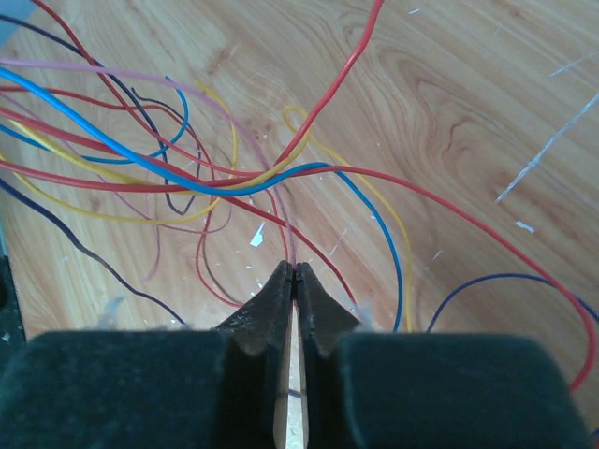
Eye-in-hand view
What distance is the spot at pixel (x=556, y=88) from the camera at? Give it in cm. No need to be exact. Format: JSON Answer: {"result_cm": 20}
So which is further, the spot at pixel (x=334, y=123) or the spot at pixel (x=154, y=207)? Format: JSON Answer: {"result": "spot at pixel (x=154, y=207)"}
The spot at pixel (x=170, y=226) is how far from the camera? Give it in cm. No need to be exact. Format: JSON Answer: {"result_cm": 28}
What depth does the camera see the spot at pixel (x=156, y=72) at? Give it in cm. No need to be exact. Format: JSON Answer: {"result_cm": 34}
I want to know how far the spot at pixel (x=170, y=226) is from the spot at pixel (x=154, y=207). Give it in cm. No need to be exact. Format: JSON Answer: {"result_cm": 3}
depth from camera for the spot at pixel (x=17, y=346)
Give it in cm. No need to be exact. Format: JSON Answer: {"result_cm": 32}
